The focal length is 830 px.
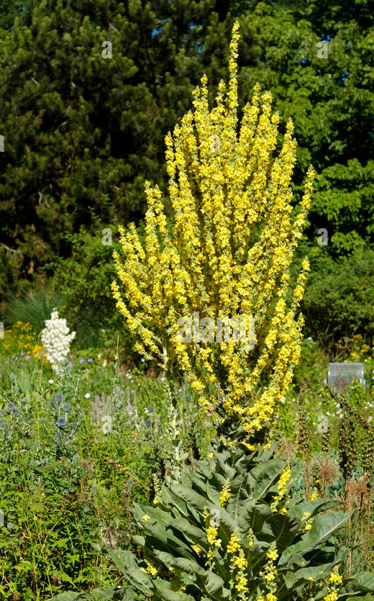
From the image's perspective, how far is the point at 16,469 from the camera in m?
4.16

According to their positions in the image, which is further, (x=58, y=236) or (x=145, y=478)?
(x=58, y=236)

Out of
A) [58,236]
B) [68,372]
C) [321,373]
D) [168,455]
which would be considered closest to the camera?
[168,455]

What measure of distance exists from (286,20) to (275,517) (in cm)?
1316

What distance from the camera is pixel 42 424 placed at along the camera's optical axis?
505cm

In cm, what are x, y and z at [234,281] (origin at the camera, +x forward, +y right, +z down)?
(325, 19, -8)

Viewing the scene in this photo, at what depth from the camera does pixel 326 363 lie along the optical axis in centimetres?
1001

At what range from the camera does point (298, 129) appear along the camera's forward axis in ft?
44.9

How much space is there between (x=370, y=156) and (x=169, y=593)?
1220 cm

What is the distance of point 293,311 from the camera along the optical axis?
3312 millimetres

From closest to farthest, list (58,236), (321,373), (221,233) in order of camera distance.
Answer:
1. (221,233)
2. (321,373)
3. (58,236)

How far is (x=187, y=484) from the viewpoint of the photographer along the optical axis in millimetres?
3173

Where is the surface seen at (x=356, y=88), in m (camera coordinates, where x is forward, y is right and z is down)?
(13.96, 2.82, -3.52)

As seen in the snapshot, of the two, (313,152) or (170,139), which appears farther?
(313,152)

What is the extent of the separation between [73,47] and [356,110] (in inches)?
181

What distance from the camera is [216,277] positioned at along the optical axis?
3.27 m

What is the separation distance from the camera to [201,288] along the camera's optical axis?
3357 mm

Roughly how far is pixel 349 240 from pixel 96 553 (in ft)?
34.0

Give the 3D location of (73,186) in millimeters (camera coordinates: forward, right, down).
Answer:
(12876, -1728, -1737)

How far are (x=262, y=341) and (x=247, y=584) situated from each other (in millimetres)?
965

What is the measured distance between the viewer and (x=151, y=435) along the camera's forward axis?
456 centimetres

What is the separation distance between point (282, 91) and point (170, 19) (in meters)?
2.15

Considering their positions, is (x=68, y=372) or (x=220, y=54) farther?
(x=220, y=54)
